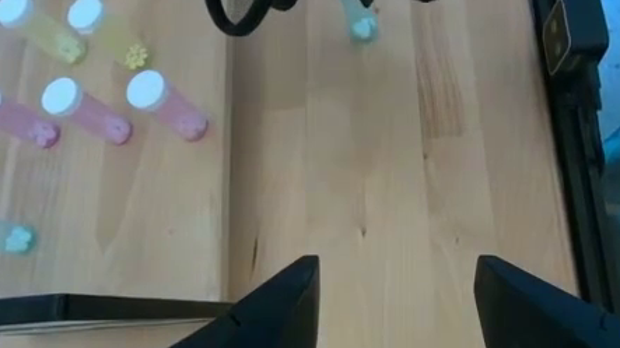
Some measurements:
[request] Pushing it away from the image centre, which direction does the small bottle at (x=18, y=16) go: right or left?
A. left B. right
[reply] A
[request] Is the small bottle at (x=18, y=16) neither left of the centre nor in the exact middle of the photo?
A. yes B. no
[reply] B
